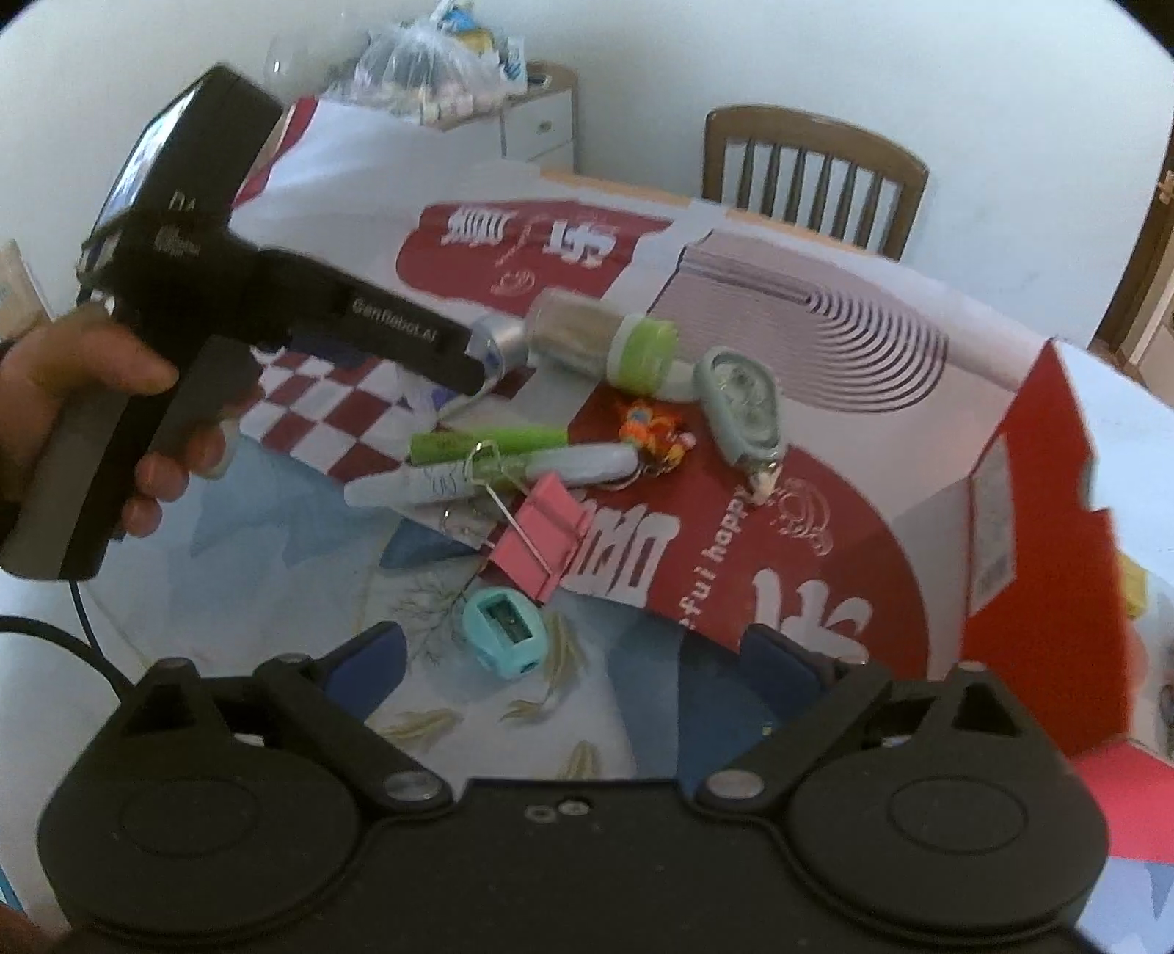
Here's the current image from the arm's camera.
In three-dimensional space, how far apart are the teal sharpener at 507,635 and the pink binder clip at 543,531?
1.9 inches

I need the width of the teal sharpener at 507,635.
1.2 inches

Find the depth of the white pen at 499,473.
9.9 inches

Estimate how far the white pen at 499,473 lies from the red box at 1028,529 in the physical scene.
9.7 inches

